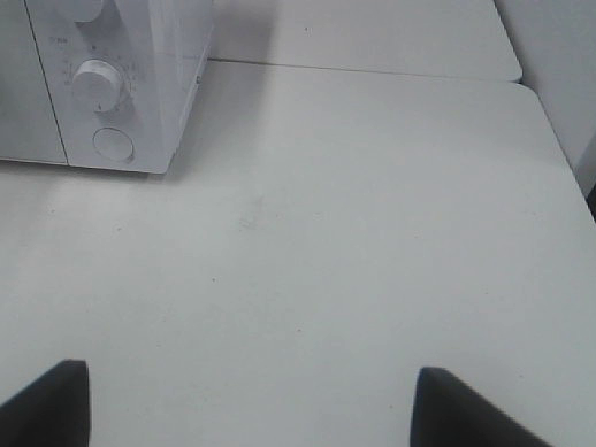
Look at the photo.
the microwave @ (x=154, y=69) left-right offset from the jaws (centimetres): left 7.3
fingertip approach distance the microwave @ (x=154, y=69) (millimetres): 375
